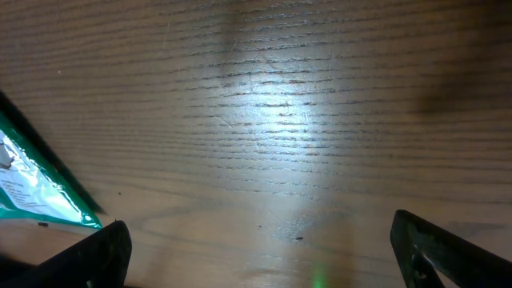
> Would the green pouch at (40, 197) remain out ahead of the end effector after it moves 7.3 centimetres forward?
yes
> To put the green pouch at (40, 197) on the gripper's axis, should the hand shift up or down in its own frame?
down
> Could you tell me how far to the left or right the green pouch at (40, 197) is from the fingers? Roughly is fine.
left 17 centimetres
